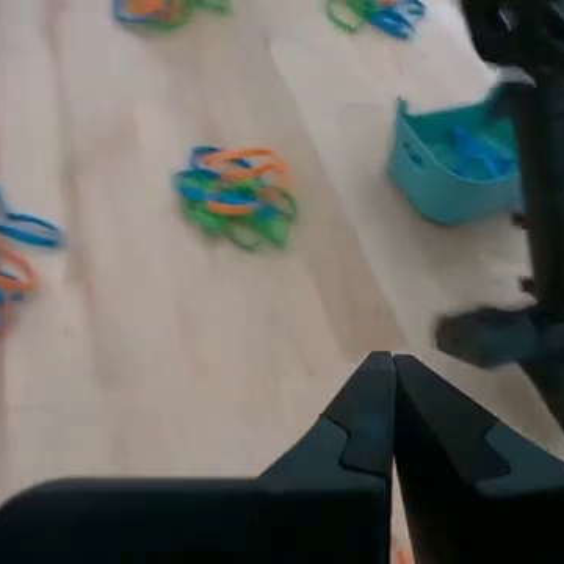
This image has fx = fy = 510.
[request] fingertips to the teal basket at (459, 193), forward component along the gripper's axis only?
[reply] Roughly 280mm ahead of the tips.
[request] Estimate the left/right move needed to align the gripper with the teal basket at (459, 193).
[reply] Around 71mm to the right.
